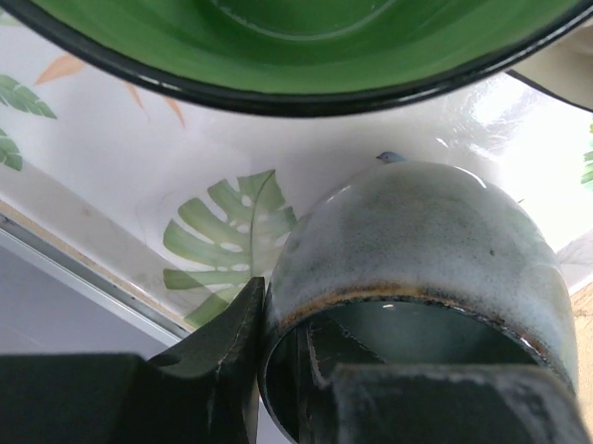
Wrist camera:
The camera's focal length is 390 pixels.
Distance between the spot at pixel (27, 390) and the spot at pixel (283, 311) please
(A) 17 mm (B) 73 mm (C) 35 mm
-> B
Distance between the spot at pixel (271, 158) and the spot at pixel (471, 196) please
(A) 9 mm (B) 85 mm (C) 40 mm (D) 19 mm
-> B
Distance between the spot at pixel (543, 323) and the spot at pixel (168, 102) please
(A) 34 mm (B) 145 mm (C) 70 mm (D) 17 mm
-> B
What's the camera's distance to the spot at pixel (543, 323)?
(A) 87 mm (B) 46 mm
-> A
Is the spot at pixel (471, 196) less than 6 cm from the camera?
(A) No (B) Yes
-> A
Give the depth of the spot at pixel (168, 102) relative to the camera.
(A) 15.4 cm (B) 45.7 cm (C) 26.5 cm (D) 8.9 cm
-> A
